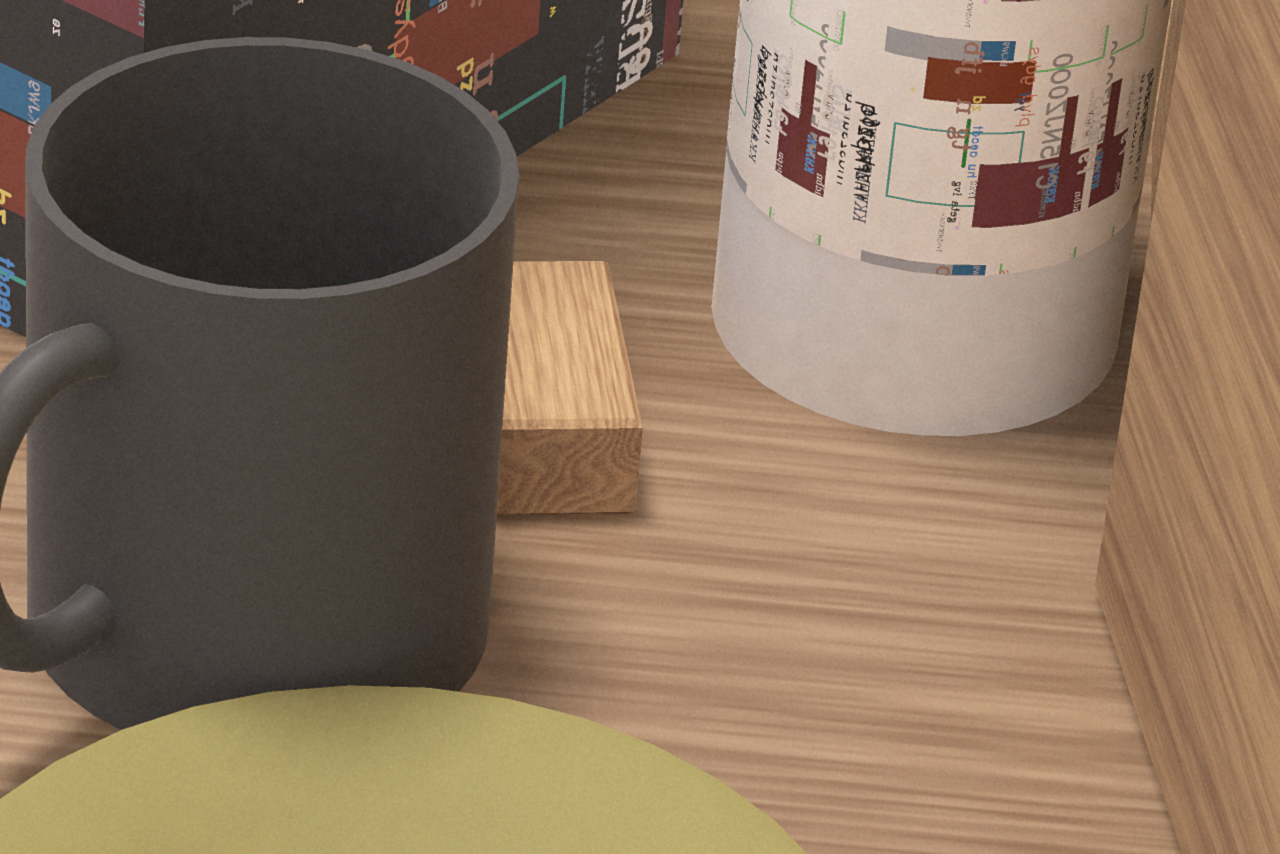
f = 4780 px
The range from the camera to the surface at column 833, row 421 is 39 in.
From the lens, the block at column 567, row 396 is about 38 in away.
The block at column 567, row 396 and the mug at column 252, row 412 are 5 in apart.
Between the surface at column 13, row 634 and the surface at column 269, row 249, the distance is 4 in.
From the surface at column 833, row 421 to the surface at column 581, row 403 it is 3 in.
The mug at column 252, row 412 is at a depth of 33 in.
The camera's distance to the surface at column 147, row 11 comes out to 37 in.
The range from the camera to the surface at column 1239, row 505 is 33 in.
